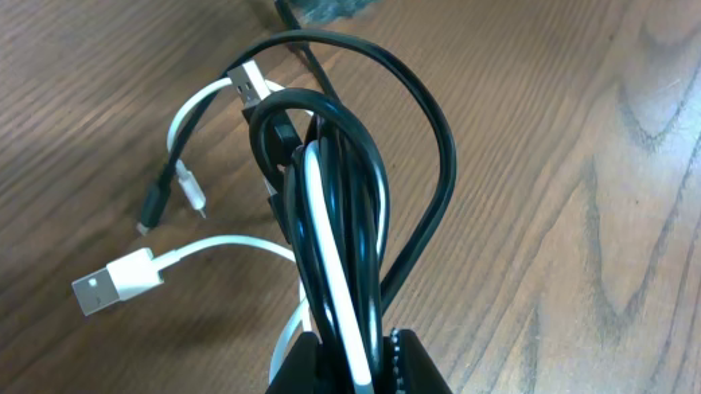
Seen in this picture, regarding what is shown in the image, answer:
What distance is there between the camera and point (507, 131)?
0.962 feet

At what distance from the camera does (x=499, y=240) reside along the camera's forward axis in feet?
0.844

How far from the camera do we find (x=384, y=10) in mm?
323

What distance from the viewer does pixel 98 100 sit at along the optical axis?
0.256 m

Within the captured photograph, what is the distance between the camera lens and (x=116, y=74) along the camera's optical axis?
265mm

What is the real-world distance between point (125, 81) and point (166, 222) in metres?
0.097

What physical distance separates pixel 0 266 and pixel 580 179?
1.089 feet

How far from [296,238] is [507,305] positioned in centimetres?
18.8

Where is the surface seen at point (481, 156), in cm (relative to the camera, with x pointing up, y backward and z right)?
(2.6, -28.1, 8.4)

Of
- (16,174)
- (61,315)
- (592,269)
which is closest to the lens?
(61,315)

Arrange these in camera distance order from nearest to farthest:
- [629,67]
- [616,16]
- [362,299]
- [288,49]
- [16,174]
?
[362,299], [16,174], [288,49], [629,67], [616,16]

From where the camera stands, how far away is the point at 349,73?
0.961 ft

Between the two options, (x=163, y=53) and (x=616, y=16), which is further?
(x=616, y=16)

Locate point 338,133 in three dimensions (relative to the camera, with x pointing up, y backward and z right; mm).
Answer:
(14, -99, -3)

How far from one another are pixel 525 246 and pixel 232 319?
0.171m

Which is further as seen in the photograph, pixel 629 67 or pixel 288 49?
pixel 629 67

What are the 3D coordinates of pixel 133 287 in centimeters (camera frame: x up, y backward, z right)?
(-3.1, -15.1, -7.4)

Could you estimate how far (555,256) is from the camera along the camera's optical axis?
0.259m

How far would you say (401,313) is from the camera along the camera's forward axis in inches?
9.06

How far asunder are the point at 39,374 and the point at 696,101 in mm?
461

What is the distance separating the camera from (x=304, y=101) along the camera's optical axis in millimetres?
107

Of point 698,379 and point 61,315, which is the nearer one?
point 61,315

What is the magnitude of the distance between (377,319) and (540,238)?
20.7cm
